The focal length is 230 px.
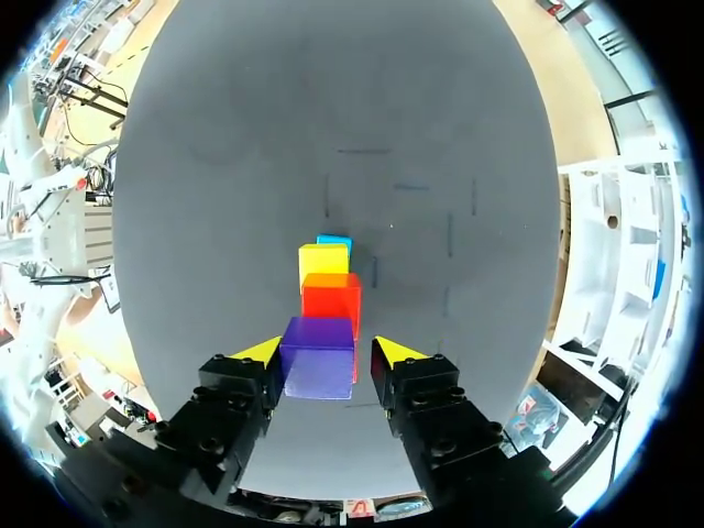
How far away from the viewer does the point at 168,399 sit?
0.268m

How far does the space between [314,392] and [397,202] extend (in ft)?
0.612

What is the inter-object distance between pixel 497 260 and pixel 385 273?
141 mm

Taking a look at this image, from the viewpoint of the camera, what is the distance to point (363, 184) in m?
0.220

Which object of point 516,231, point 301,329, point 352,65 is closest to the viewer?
point 301,329

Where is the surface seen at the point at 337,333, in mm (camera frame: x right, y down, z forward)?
(0, 33, 95)

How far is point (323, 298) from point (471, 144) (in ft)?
0.778

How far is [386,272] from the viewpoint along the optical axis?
0.231 meters

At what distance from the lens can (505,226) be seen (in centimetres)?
22.2

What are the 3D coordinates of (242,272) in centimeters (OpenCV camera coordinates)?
(-10.1, 1.7, 23.3)

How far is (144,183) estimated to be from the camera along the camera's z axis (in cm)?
21.8

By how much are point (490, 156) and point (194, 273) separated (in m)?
0.372

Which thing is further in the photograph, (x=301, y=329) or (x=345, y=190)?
(x=345, y=190)

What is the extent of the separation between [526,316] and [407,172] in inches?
10.11

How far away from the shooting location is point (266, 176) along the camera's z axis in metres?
0.219

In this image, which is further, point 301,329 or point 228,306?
point 228,306

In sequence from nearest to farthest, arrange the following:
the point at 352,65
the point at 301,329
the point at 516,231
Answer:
1. the point at 301,329
2. the point at 352,65
3. the point at 516,231

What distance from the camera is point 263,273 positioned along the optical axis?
233mm

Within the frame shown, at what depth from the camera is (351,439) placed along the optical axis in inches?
10.51

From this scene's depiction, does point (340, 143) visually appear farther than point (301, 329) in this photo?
Yes

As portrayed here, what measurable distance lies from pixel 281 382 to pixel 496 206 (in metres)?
0.271

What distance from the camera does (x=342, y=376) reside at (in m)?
0.089

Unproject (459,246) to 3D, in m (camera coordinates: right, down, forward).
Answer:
(0.131, -0.011, 0.227)
